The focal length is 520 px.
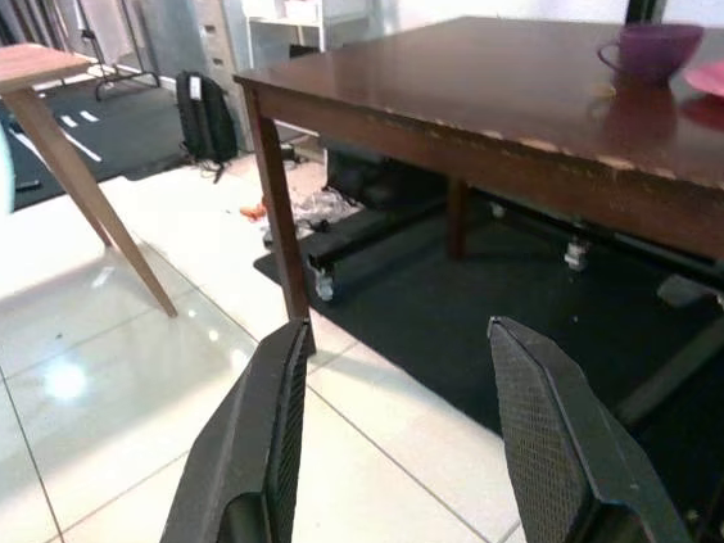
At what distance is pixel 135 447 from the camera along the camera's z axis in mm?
1043

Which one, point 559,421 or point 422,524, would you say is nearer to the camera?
point 559,421

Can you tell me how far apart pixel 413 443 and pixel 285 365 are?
0.982 meters

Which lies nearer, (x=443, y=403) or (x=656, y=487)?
(x=656, y=487)

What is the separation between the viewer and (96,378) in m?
1.228

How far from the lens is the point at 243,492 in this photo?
0.066 metres

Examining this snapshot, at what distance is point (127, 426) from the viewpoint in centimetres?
109.1

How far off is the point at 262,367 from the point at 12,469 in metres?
1.231

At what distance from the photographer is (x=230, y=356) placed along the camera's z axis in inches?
49.08

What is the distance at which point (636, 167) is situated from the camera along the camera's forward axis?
468 millimetres

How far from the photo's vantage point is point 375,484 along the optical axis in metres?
0.938

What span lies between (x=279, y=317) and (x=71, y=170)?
23.82 inches

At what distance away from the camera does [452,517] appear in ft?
2.893

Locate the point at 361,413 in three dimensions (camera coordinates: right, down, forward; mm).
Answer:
(-2, 292, 1075)

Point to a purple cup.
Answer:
[650, 50]

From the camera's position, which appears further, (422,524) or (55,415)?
(55,415)

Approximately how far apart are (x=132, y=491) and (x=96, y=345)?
50.3 cm

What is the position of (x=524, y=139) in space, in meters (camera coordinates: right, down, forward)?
(0.167, -0.137, 0.543)
